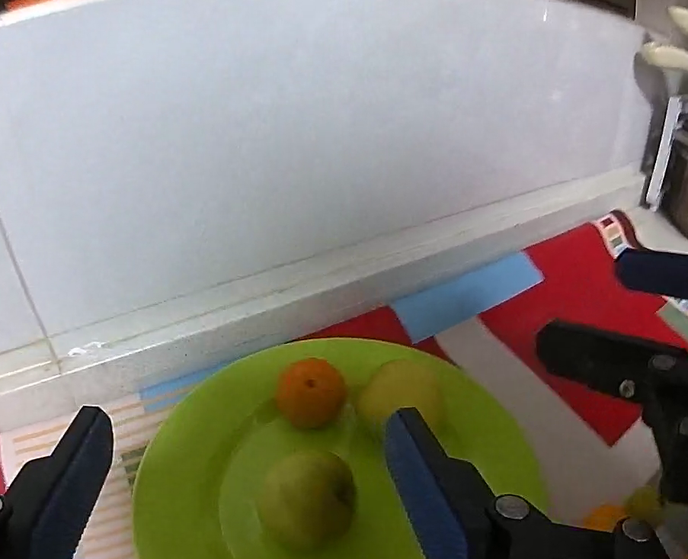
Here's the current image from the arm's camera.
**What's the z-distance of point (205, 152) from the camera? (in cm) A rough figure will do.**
About 24 cm.

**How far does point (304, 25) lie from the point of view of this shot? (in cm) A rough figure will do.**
Approximately 23 cm.

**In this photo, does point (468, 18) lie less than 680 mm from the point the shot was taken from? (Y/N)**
Y

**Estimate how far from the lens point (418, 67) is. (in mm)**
Roughly 285 mm from the viewpoint.

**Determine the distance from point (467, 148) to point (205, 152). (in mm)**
Close to 206 mm.

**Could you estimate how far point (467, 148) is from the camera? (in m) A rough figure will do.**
Its depth is about 0.35 m.

